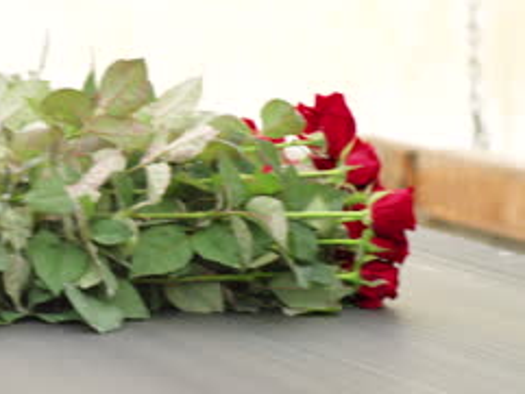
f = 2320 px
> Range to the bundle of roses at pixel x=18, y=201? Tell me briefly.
174 cm from the camera.
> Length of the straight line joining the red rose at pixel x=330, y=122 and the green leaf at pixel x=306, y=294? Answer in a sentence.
I'd say 16 cm.
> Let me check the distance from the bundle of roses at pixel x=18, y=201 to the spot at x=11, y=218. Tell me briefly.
Looks like 3 cm.
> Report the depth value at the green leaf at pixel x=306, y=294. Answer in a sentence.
That's 174 cm.
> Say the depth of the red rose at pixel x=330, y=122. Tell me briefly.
184 cm from the camera.
